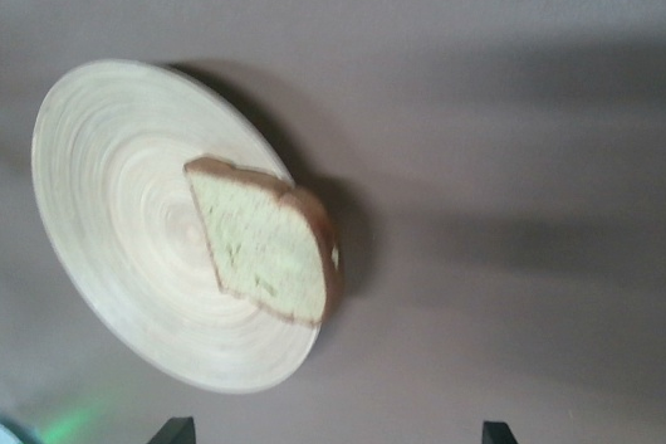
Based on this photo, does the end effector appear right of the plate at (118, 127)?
yes
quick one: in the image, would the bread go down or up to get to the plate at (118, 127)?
up
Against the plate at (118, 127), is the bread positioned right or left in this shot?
right
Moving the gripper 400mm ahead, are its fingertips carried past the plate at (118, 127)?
yes
